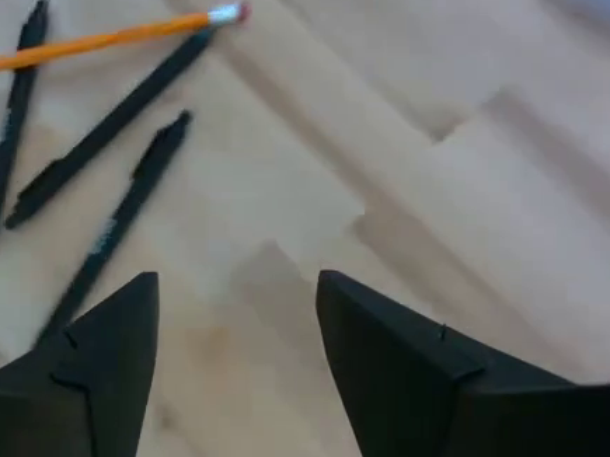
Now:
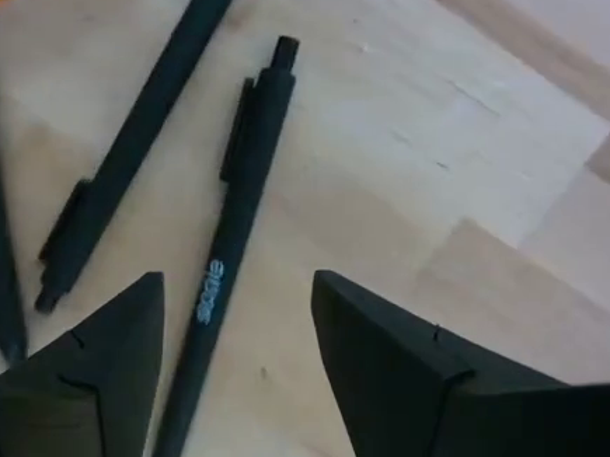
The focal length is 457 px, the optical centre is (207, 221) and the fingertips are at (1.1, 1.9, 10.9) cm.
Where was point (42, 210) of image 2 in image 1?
[30, 169]
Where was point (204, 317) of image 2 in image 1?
[96, 249]
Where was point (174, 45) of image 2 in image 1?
[127, 101]
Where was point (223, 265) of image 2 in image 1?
[117, 221]
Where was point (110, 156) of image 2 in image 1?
[75, 149]
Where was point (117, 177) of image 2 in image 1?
[75, 161]
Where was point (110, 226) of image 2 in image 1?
[62, 188]
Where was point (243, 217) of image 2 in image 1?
[137, 198]
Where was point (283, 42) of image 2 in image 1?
[185, 113]
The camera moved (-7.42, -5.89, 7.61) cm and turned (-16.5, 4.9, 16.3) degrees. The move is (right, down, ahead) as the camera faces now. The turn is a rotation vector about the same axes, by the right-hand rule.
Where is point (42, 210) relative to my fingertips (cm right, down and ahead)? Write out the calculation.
Match in image 1: (30, 169)
Lens distortion: small
With the camera's turn undone = (30, 169) rotated by (16.5, -4.9, -16.3) degrees = (-57, 89)
Shift in y = 89 - 210 = -121 px
Pixels from centre = 89 - 221 = -132 px
Depth = (focal length * move down - pixels from centre * move ahead) / shift = (457 * (-5.89) - (-132) * 7.61) / (-121) = (-2691.73 - (-1004.52)) / (-121) = -1687.21 / (-121) = 13.9 cm
Right of the camera = (x - centre x) * depth / focal length = (42 - 207) * 13.9 / 457 = -5.0 cm
Down from the camera = (y - centre y) * depth / focal length = (210 - 221) * 13.9 / 457 = -0.3 cm
From the fingertips = (right, down, depth) - fingertips = (-5.0, -0.3, 13.9) - (1.1, 1.9, 10.9) = (-6.1, -2.2, 3.0) cm
Is that point where the fingertips would close? no
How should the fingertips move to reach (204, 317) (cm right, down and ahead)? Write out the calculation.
Match in image 1: (96, 249)
Lens distortion: small
With the camera's turn undone = (96, 249) rotated by (16.5, -4.9, -16.3) degrees = (46, 154)
Shift in y = 154 - 317 = -163 px
Pixels from centre = 154 - 221 = -67 px
Depth = (focal length * move down - pixels from centre * move ahead) / shift = (457 * (-5.89) - (-67) * 7.61) / (-163) = (-2691.73 - (-509.87)) / (-163) = -2181.86 / (-163) = 13.4 cm
Right of the camera = (x - centre x) * depth / focal length = (204 - 207) * 13.4 / 457 = -0.1 cm
Down from the camera = (y - centre y) * depth / focal length = (317 - 221) * 13.4 / 457 = 2.8 cm
From the fingertips = (right, down, depth) - fingertips = (-0.1, 2.8, 13.4) - (1.1, 1.9, 10.9) = (-1.2, 0.9, 2.5) cm
Is that point where the fingertips would close? no
